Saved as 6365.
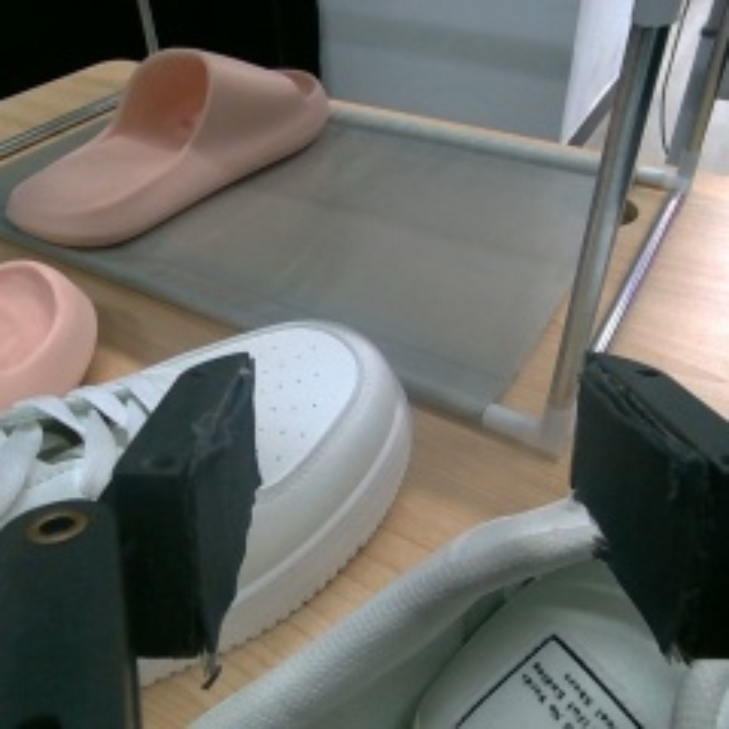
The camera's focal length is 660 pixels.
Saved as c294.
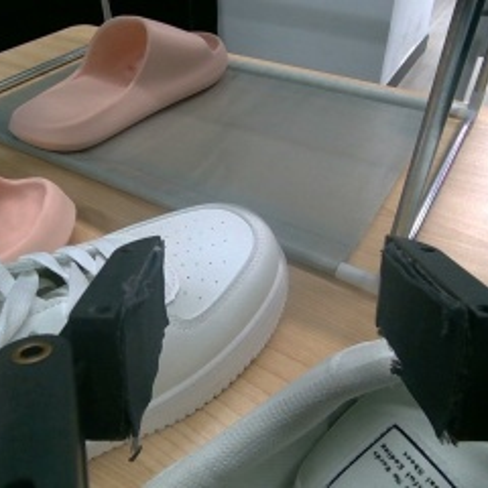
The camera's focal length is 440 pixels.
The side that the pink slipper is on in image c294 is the left.
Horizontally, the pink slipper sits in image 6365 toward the left.
